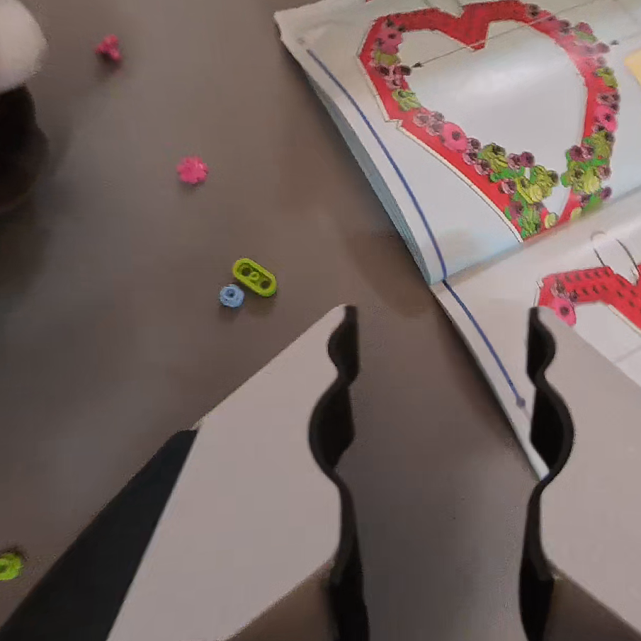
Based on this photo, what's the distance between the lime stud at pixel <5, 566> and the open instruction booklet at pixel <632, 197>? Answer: They're about 23.8 cm apart.
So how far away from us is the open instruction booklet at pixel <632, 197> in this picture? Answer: Approximately 19.9 cm.
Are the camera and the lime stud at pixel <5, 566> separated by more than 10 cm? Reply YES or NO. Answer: YES
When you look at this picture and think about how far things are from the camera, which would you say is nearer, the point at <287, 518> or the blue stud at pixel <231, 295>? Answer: The point at <287, 518>, by the look of it.
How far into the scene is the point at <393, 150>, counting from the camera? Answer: 19.6 cm, roughly.
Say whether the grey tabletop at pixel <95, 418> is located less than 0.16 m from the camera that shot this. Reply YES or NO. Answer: NO
